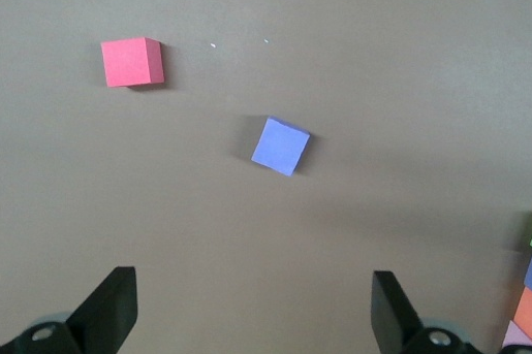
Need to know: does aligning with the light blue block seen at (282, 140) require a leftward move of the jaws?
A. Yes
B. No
B
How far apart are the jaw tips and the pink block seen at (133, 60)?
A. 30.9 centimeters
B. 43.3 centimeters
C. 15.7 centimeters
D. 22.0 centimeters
B
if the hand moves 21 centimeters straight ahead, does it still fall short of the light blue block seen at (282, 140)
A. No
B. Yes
B
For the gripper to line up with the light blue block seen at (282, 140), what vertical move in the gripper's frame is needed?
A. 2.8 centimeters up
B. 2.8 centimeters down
A
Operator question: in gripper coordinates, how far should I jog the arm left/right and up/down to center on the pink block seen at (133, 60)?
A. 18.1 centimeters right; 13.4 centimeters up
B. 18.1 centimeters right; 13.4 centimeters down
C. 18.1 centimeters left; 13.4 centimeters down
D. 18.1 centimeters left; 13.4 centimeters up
D
